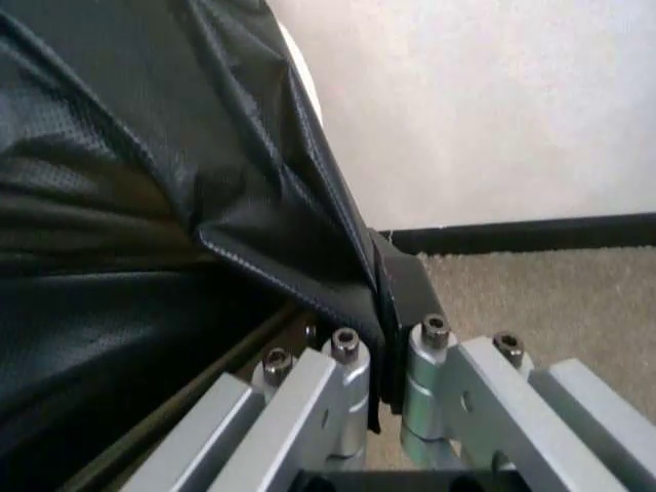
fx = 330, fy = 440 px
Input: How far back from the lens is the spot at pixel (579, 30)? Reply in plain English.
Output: Looking through the camera, the spot at pixel (579, 30) is about 0.306 metres away.
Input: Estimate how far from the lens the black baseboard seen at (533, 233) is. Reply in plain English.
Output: The photo places the black baseboard seen at (533, 233) at a depth of 0.492 metres.
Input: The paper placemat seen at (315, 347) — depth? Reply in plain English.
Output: I can't tell, because I don't see any paper placemat.
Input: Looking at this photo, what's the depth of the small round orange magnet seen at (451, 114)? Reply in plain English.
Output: I'd need a view that shows the small round orange magnet, and this one doesn't.
